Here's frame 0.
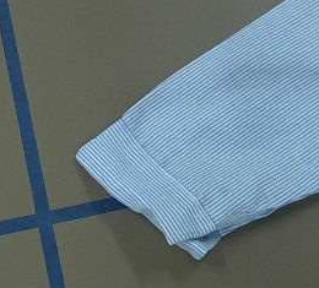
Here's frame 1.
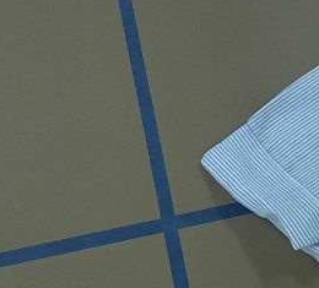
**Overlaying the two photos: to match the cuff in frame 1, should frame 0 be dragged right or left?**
right

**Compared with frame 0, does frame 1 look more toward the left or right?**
left

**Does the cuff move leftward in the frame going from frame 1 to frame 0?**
yes

